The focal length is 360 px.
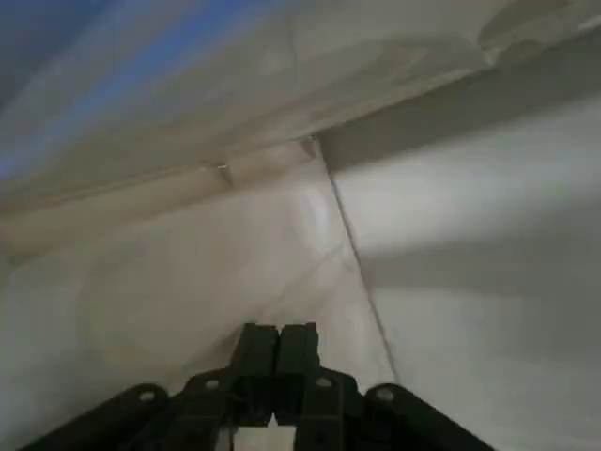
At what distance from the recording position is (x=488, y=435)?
252mm

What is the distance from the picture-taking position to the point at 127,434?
86 millimetres

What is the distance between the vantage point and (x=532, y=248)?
0.20 m

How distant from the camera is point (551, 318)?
0.21 m

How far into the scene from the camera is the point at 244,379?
10.5 centimetres

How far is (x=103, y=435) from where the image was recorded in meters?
0.08
